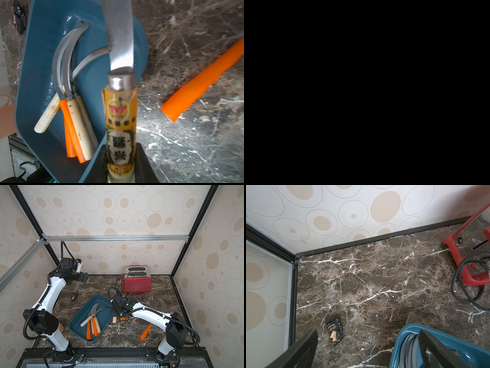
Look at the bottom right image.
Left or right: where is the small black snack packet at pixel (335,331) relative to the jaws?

Pretty sure it's left.

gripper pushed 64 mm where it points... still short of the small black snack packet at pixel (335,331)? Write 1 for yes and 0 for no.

1

